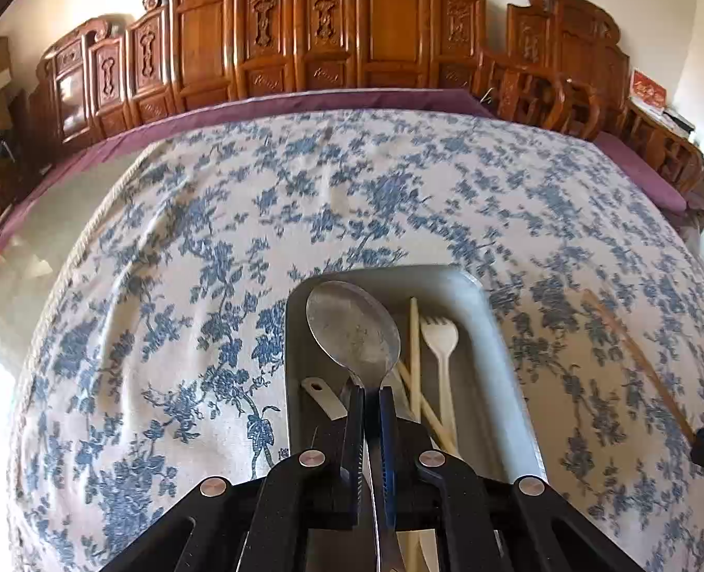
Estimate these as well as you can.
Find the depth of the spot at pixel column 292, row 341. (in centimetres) Its depth is about 17.8 cm.
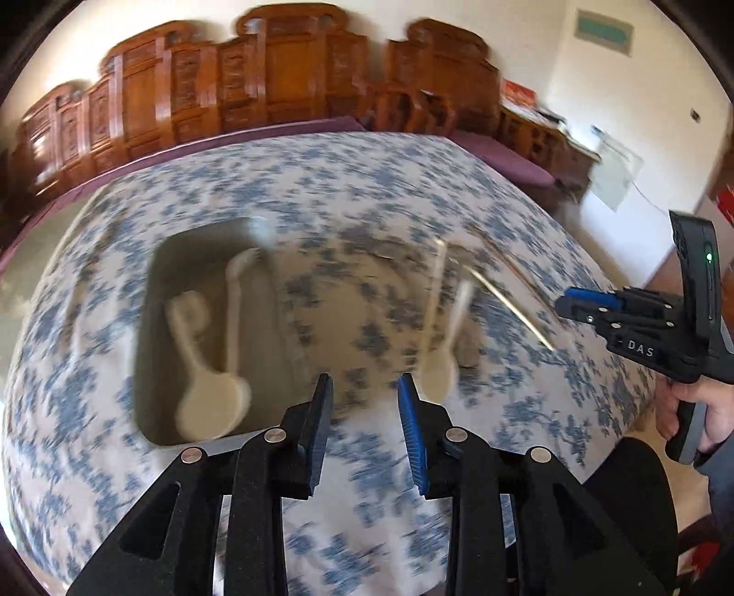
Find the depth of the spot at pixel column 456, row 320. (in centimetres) Its depth is about 26.9 cm.
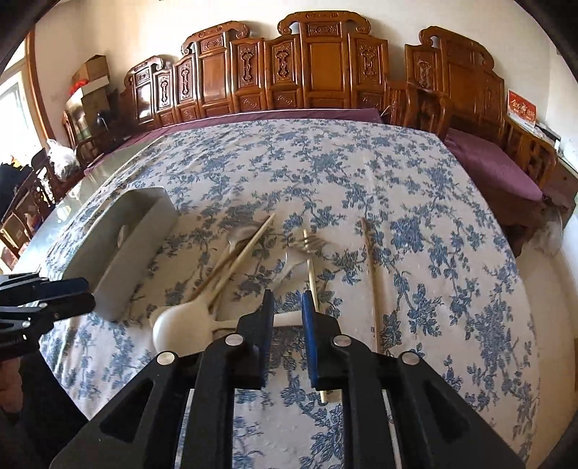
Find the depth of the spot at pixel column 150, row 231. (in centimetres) Its depth is about 26.4 cm.
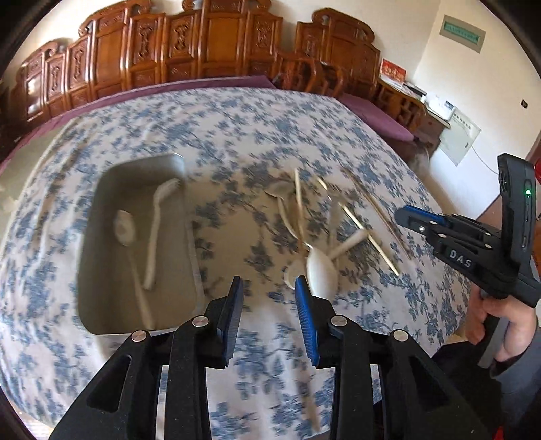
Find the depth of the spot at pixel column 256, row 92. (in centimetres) Its depth is about 55.3 cm.
